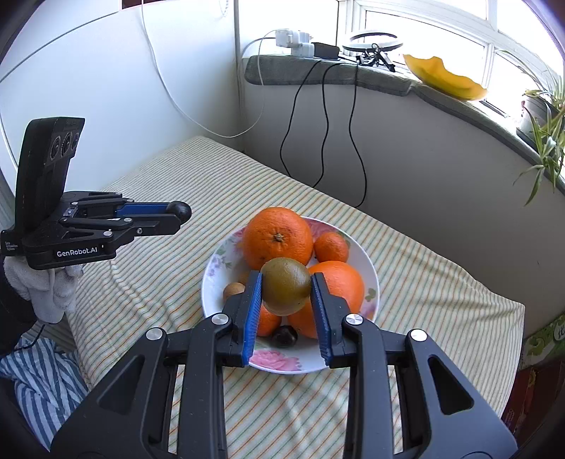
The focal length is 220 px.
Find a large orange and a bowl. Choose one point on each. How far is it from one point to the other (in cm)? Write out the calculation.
Large orange: pixel (277, 231), depth ≈ 19.8 cm
Bowl: pixel (224, 267), depth ≈ 22.2 cm
Gap in the image plane ≈ 6.9 cm
Depth gap = 22.2 - 19.8 = 2.4 cm
Distance = √(gap in the image plane² + depth gap²) = √(6.9² + 2.4²) = 7.3 cm
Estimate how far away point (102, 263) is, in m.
0.233
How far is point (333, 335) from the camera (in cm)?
7.0
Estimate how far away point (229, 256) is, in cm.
23.0
